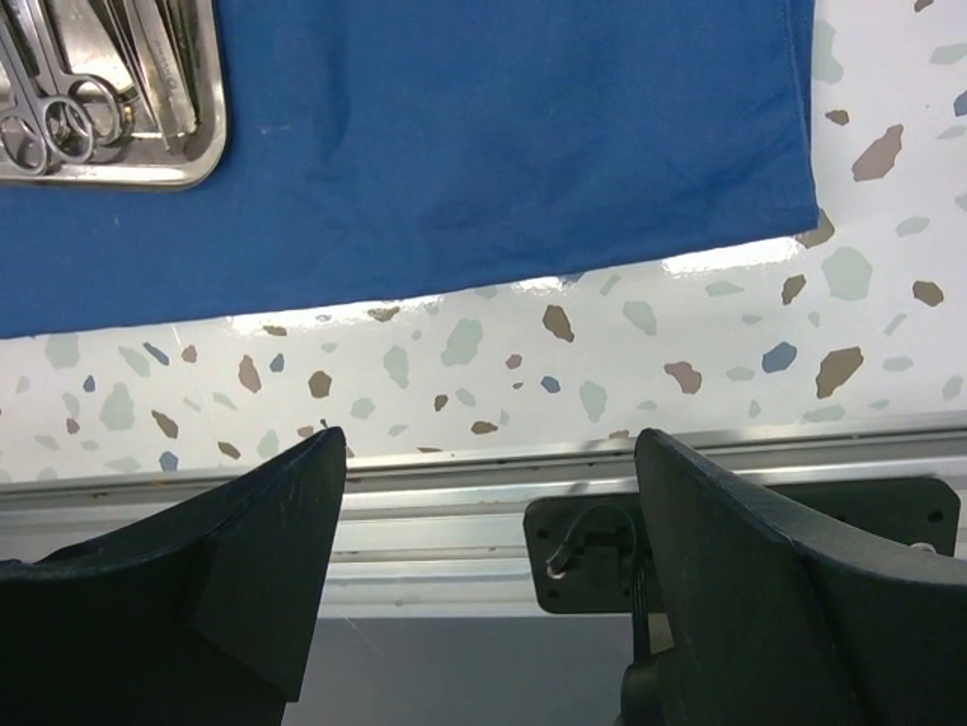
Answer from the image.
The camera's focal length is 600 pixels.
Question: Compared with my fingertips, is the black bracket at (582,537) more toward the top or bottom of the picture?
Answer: Bottom

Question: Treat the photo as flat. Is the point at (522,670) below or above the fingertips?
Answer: Below

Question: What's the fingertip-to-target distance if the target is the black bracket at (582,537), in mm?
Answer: 177 millimeters

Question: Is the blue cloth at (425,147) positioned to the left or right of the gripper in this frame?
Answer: Left

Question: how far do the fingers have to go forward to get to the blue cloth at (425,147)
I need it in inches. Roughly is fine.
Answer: 6 inches

